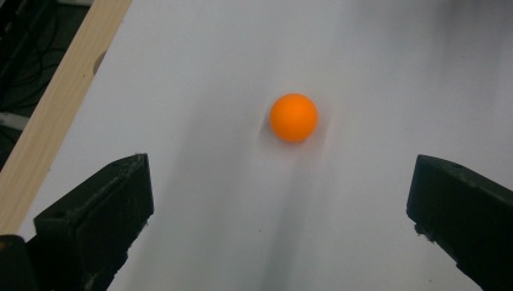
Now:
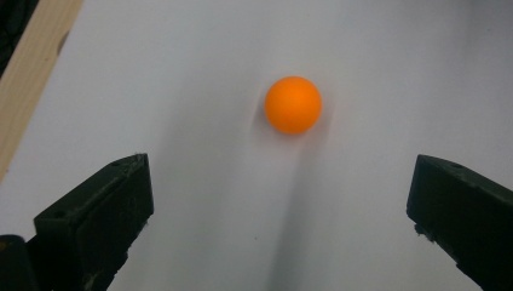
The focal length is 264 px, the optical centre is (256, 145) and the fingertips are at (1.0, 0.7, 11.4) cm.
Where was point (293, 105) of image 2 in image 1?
[294, 117]
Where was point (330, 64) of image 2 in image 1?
[328, 83]
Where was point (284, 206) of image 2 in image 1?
[284, 205]
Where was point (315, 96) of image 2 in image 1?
[312, 110]
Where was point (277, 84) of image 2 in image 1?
[281, 99]
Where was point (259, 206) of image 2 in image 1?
[261, 205]
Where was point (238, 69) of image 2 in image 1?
[248, 86]
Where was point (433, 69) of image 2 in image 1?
[417, 85]
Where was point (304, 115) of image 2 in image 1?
[303, 126]
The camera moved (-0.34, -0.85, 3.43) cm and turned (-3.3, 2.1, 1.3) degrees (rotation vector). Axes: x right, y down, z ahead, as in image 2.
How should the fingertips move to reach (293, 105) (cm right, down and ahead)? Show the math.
In image 1: (294, 117)
Lens distortion: small
Without the rotation = (294, 117) rotated by (3.3, -2.1, -1.3) degrees = (284, 101)
Shift in x = 284 - 293 = -9 px, too small to triangulate
Depth ≈ 17.4 cm
Right of the camera = (x - centre x) * depth / focal length = (293 - 256) * 17.4 / 264 = 2.4 cm
Down from the camera = (y - centre y) * depth / focal length = (105 - 145) * 17.4 / 264 = -2.6 cm
Offset = (right, down, depth) - fingertips = (2.4, -2.6, 17.4) - (1.0, 0.7, 11.4) = (1.4, -3.3, 6.0) cm
Between the fingers? no
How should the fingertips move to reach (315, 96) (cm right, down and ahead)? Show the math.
In image 1: (312, 110)
Lens distortion: small, but the parallax is too slight for a reliable depth
Depth ≈ 17.7 cm
Right of the camera = (x - centre x) * depth / focal length = (315 - 256) * 17.7 / 264 = 4.0 cm
Down from the camera = (y - centre y) * depth / focal length = (96 - 145) * 17.7 / 264 = -3.3 cm
Offset = (right, down, depth) - fingertips = (4.0, -3.3, 17.7) - (1.0, 0.7, 11.4) = (3.0, -4.0, 6.3) cm
Between the fingers? no
